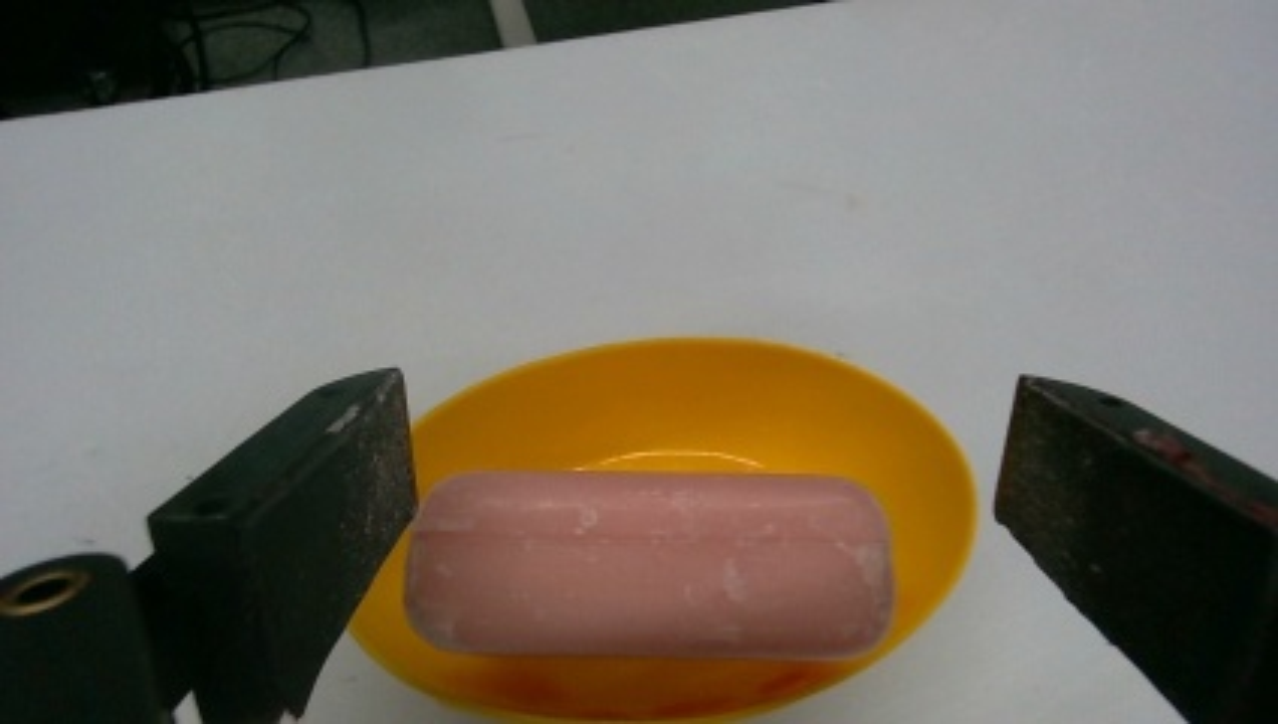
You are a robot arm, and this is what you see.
<question>Not the length, the width: how wide is the pink sausage? (in inches) Roughly is fine. Don't use digits.</question>
<answer>One inch.</answer>
<question>What is the longest dimension of the pink sausage? (in inches) Roughly is fine. Don't use digits.</question>
<answer>Three inches.</answer>
<question>Please give distance of the orange bowl near x=815, y=408 from the pink sausage near x=649, y=568. (in inches) Roughly is fine. Don't use digits.</question>
<answer>Three inches.</answer>
